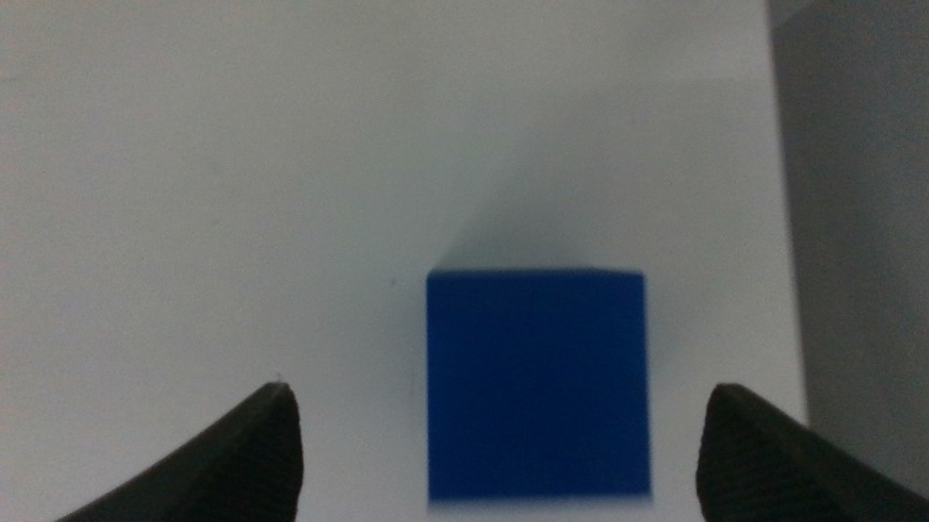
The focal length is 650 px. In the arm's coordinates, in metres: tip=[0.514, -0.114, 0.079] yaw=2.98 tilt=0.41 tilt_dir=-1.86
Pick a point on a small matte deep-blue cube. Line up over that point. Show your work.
Small matte deep-blue cube: at (537, 331)
Where the gripper would land: (485, 420)
Gap right in the picture ≈ 0.012 m
Gap up in the picture ≈ 0.019 m
Picture right, in the arm's axes = (cos(yaw), sin(yaw)) = (cos(2.98), sin(2.98)) = (-0.987, 0.161)
Picture up, in the arm's axes = (-sin(yaw), cos(yaw)) = (-0.161, -0.987)
Move = gap right * picture right + gap up * picture up = 0.012 * (-0.987, 0.161) + 0.019 * (-0.161, -0.987) = (-0.015, -0.017) m
New position = tip + move = (0.514, -0.114) + (-0.015, -0.017) = (0.499, -0.131) m
Length of the move = sqrt((-0.015)^2 + (-0.017)^2) = 0.023 m
Lined up before moving (within 0.02 m)? 0.023 >= 0.02, so no
